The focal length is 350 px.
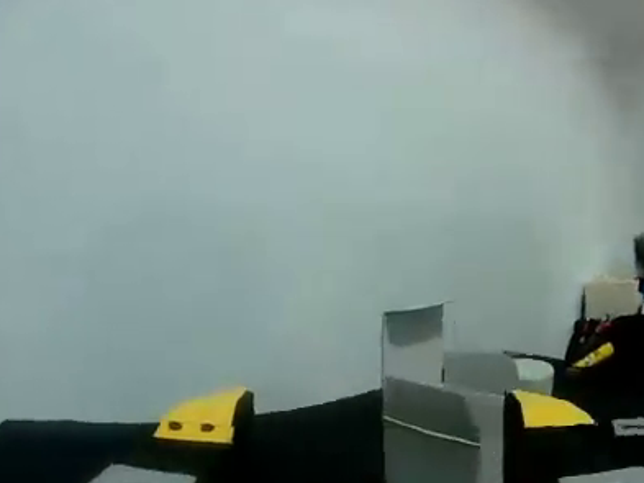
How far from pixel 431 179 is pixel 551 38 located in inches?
47.45

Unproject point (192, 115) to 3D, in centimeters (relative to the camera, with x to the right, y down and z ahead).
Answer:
(-23.5, -21.8, 56.1)

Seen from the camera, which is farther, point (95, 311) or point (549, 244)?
point (549, 244)

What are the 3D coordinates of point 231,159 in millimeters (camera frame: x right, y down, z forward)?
(-161, -142, 591)

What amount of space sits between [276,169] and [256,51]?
24.9 cm

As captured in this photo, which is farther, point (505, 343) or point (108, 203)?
point (505, 343)

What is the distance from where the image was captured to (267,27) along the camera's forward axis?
62.4cm

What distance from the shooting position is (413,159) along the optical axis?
75.9cm

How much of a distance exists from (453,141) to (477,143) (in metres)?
0.10

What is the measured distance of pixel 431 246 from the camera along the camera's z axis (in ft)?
2.51

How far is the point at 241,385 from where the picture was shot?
1.864 ft

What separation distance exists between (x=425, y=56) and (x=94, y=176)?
81.3 centimetres

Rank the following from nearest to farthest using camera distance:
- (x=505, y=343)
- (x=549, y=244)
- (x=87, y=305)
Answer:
(x=87, y=305), (x=505, y=343), (x=549, y=244)

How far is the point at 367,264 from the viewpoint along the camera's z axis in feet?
2.27

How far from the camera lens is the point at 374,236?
0.70 meters

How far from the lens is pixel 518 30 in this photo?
3.417ft

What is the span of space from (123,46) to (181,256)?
408 millimetres

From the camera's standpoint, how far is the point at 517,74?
0.99 metres

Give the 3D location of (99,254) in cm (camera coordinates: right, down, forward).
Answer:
(-36.6, 2.0, 48.5)

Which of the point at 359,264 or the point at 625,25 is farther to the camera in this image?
the point at 625,25

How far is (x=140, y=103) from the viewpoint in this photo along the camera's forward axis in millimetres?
519

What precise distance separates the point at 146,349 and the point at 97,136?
1.178 feet

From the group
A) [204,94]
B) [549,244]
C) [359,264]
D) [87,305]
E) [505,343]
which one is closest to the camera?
[87,305]
